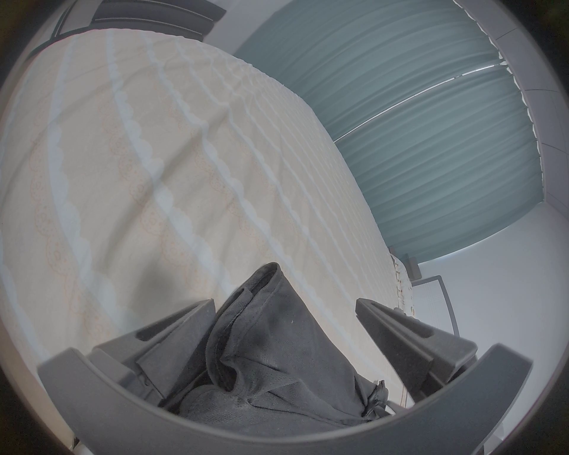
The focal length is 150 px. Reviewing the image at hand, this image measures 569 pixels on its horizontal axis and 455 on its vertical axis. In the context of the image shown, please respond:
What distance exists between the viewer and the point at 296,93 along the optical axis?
1278 millimetres

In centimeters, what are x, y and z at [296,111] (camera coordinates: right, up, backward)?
(5.0, 48.7, -54.8)

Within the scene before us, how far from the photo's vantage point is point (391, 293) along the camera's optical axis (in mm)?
716

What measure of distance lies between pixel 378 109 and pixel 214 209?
66.69 inches

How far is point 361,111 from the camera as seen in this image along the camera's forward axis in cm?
113.0

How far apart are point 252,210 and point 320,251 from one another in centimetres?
14.5

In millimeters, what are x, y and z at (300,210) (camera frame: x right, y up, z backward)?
(28, 29, -260)

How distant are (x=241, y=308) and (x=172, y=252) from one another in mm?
73

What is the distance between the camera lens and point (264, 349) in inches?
4.57

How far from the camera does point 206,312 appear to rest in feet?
0.28

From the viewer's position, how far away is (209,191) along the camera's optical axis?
142mm

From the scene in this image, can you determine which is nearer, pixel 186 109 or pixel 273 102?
pixel 186 109

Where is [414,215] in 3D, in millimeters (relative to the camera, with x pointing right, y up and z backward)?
(1413, 132, -1353)

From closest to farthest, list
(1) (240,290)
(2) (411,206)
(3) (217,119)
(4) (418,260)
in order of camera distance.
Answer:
1. (1) (240,290)
2. (3) (217,119)
3. (2) (411,206)
4. (4) (418,260)

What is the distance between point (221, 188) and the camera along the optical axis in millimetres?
154

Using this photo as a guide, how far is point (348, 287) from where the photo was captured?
0.978ft

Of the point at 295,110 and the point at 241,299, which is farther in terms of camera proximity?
the point at 295,110

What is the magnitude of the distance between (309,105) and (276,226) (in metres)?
1.66

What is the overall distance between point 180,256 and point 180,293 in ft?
0.09

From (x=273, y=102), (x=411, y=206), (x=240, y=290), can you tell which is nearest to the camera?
(x=240, y=290)

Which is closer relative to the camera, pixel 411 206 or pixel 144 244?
pixel 144 244

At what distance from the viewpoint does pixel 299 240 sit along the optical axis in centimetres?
22.6

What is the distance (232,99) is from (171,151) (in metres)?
0.20
